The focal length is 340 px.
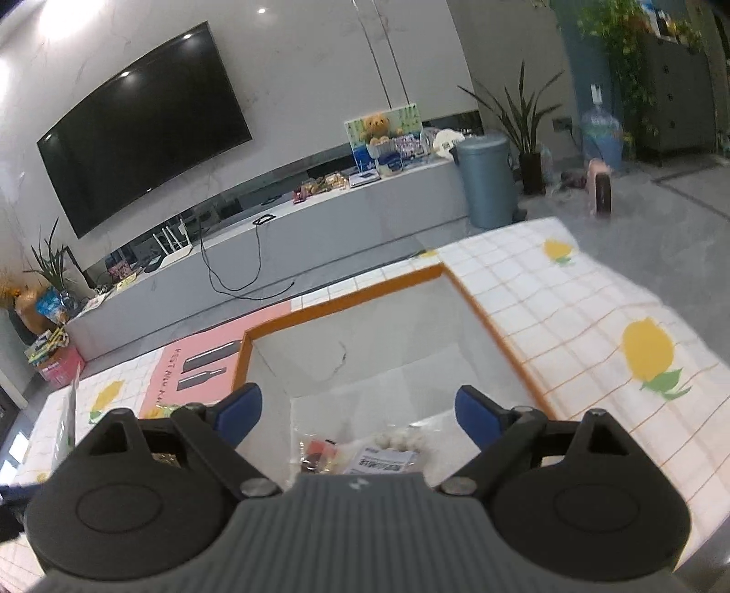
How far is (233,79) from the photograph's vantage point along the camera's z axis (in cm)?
129.8

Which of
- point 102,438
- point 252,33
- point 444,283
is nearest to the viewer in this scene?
point 102,438

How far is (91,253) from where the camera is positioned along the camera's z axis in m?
1.608

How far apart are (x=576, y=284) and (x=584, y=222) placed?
1.144 m

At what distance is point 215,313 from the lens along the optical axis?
159.1 cm

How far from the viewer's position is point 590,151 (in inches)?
62.69

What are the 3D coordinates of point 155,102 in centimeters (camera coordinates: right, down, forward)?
(-97.9, -98.1, 120.1)

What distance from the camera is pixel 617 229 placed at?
111.9cm

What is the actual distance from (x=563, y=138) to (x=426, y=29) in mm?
1059

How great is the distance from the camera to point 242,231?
1.491 metres

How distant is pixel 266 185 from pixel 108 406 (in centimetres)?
141.8

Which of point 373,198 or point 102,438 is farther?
point 373,198

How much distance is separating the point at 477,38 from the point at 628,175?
1204 millimetres

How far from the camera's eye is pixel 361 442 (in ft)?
1.039

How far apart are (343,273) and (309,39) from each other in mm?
1172

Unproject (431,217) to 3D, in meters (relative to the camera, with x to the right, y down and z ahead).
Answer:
(0.338, -0.431, 1.572)

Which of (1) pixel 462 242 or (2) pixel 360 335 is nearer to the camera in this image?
(2) pixel 360 335

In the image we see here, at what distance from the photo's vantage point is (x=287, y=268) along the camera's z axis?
63.00 inches

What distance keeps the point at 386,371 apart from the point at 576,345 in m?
0.217

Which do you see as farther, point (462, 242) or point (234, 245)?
point (234, 245)

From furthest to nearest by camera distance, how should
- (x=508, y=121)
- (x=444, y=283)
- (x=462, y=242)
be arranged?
(x=508, y=121), (x=462, y=242), (x=444, y=283)

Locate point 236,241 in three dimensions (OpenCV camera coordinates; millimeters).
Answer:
(-572, -306, 1488)

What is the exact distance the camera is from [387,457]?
0.284 metres
